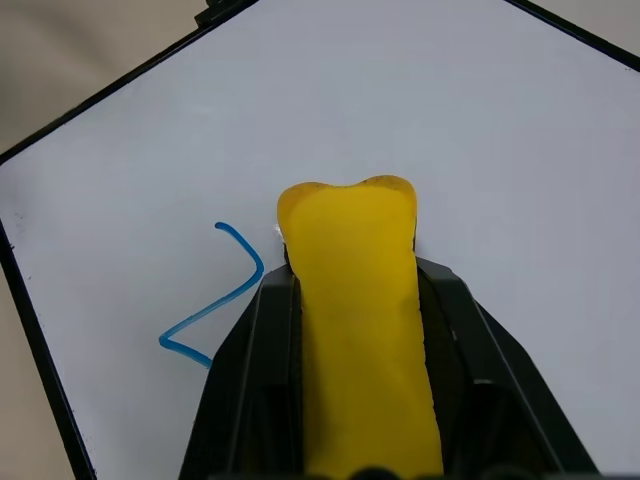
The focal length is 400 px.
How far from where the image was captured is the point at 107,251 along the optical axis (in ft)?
0.413

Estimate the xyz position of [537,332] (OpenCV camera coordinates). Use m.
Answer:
(0.056, 0.023, 0.097)

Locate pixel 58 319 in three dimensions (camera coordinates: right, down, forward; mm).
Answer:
(-78, 24, 119)

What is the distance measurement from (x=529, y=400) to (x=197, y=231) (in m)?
0.098

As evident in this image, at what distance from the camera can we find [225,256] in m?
0.119

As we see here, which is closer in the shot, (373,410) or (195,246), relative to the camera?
(373,410)

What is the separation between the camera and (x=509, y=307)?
101mm

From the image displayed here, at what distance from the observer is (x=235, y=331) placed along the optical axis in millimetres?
76

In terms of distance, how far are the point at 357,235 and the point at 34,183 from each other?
0.125m

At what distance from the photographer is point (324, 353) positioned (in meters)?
0.081

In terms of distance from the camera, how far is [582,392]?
0.298 ft

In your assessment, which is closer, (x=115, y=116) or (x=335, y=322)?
(x=335, y=322)

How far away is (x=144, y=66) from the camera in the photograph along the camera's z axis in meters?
0.159

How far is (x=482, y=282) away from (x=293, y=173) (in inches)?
2.54

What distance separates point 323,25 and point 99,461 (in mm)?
160

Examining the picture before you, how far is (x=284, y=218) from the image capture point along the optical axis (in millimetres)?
97

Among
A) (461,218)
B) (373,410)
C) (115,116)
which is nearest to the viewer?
(373,410)

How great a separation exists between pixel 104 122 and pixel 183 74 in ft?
0.116

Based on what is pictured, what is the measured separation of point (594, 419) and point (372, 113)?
0.338 ft

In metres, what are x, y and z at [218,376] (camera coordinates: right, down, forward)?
(-0.016, 0.023, 0.066)

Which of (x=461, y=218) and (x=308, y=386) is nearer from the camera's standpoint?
(x=308, y=386)

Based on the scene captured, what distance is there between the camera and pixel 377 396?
7.6 cm

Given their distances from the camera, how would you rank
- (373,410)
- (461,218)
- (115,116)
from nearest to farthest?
(373,410) < (461,218) < (115,116)
